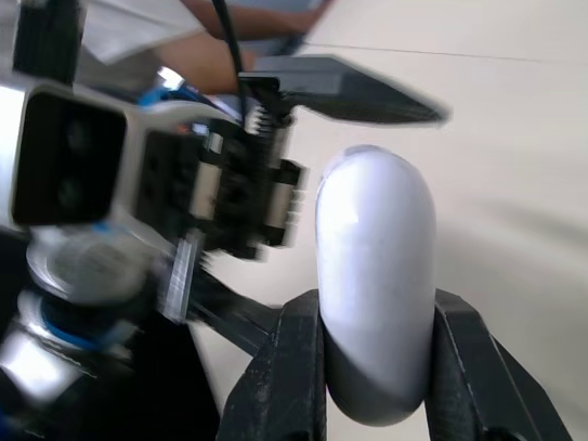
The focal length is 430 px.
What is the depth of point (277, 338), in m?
0.07
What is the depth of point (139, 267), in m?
0.28
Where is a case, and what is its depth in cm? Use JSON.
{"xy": [375, 269], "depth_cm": 7.1}
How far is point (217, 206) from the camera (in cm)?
15.5
